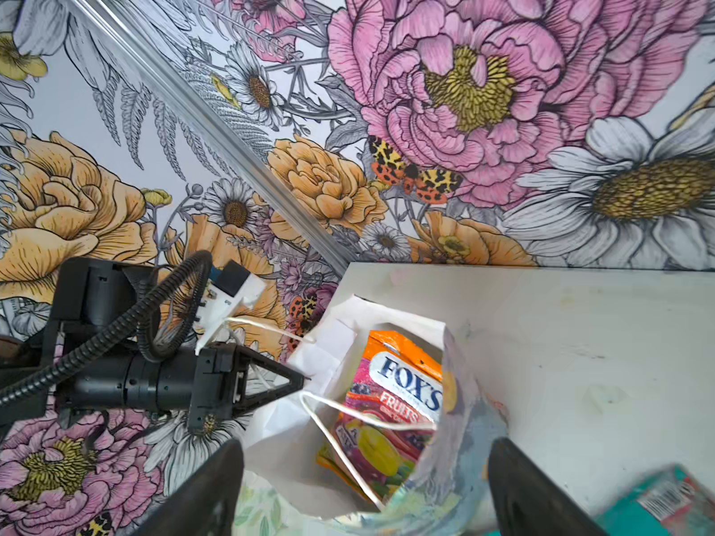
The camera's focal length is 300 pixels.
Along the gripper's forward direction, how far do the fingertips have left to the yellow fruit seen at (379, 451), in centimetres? About 15.5 cm.
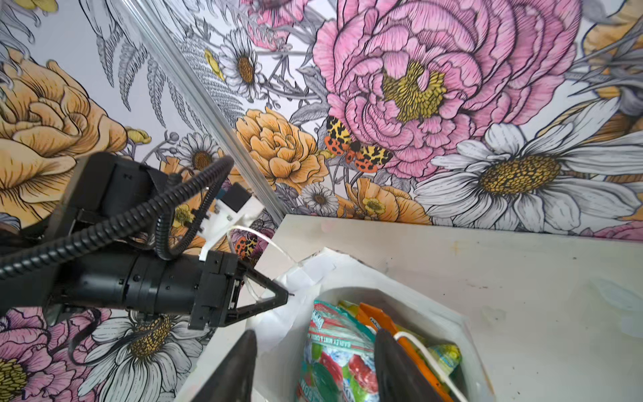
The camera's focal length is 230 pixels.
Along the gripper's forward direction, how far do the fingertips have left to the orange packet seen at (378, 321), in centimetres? About 13.6 cm.
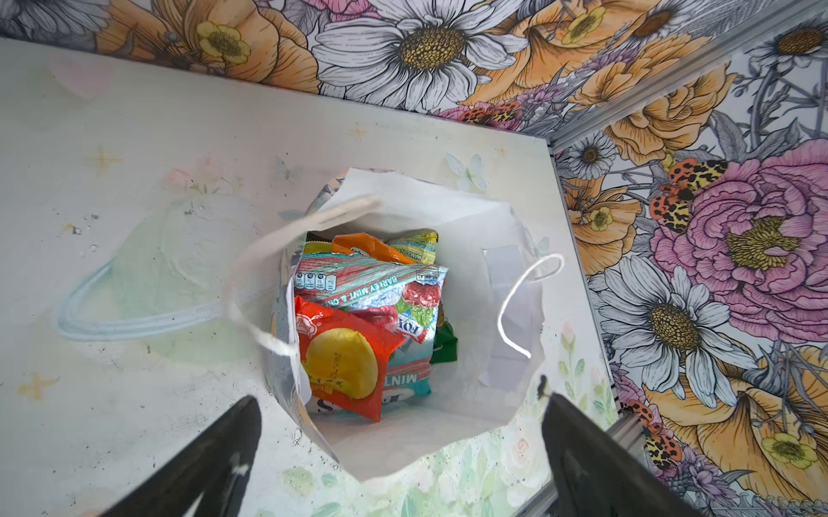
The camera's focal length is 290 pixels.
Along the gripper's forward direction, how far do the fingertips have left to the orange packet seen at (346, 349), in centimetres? About 10.4 cm.
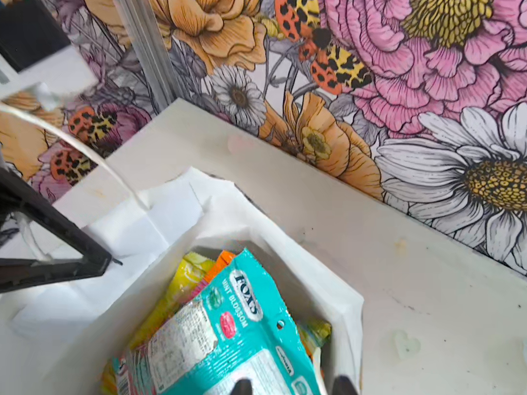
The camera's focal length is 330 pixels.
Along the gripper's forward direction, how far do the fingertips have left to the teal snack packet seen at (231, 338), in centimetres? About 10.5 cm.
